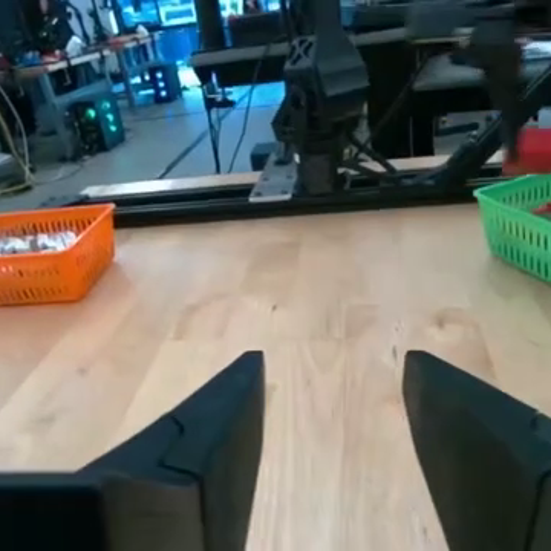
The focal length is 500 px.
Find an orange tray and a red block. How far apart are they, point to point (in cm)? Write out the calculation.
Orange tray: pixel (39, 277), depth ≈ 44.1 cm
Red block: pixel (548, 146), depth ≈ 31.0 cm
Difference across the image ≈ 39.4 cm
Depth difference = 44.1 - 31.0 = 13.1 cm
Distance = sqrt(difference across the image^2 + depth difference^2) = sqrt(39.4^2 + 13.1^2) = 41.5 cm
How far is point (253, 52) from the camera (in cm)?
90.9
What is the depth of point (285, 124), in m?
0.551
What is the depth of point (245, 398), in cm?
8.1
